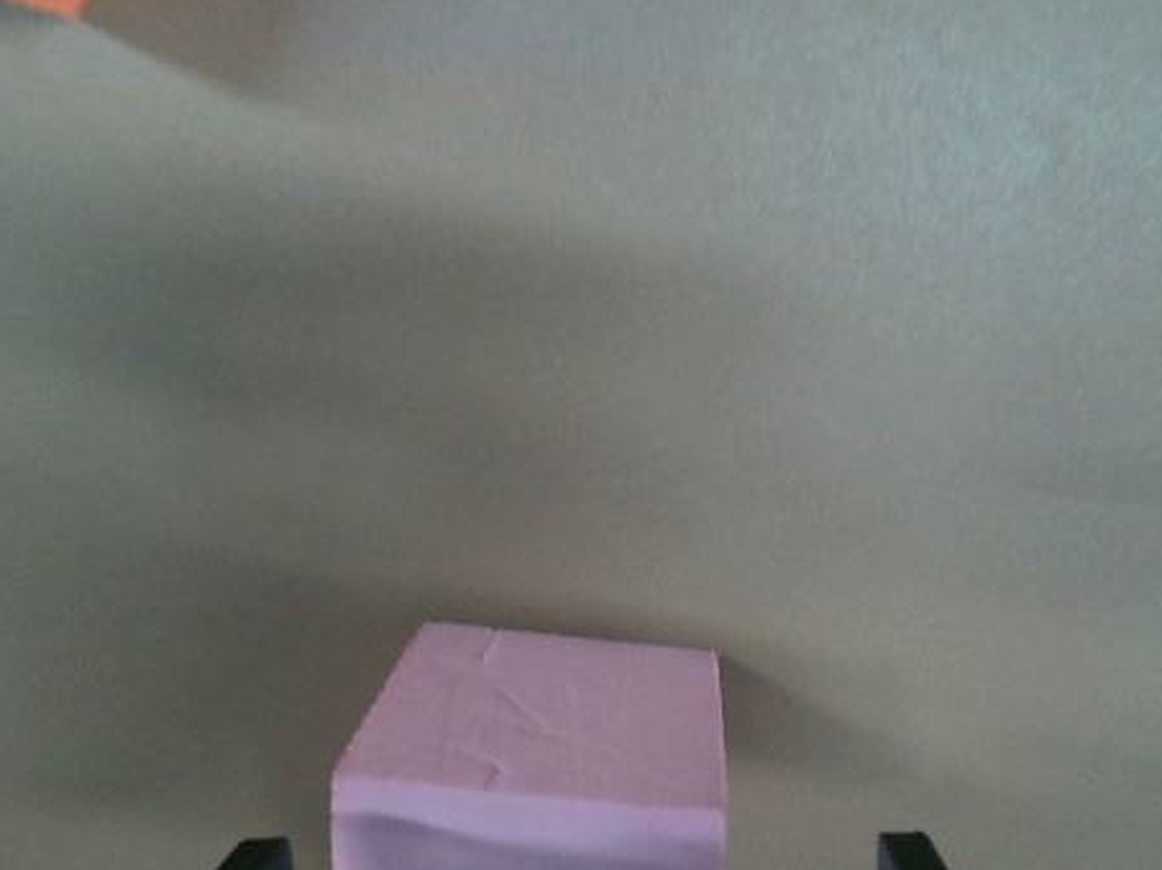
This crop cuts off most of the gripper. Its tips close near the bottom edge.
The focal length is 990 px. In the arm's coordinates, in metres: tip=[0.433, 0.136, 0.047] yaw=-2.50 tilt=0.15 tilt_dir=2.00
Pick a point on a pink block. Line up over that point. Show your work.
Pink block: at (531, 784)
Going straight down, the gripper lands at: (588, 848)
Error right in the picture ≈ -0.008 m
Error up in the picture ≈ 0.017 m
Picture right, in the arm's axes = (cos(yaw), sin(yaw)) = (cos(-2.50), sin(-2.50)) = (-0.801, -0.598)
Picture up, in the arm's axes = (-sin(yaw), cos(yaw)) = (0.598, -0.801)
Move = error right × picture right + error up × picture up = -0.008 × (-0.801, -0.598) + 0.017 × (0.598, -0.801) = (0.017, -0.009) m
Target = tip + move = (0.433, 0.136) + (0.017, -0.009) = (0.450, 0.127) m
Distance to move = √(0.017² + (-0.009)²) = 0.019 m
Already lined up (within 0.02 m)? 0.019 < 0.02, so yes
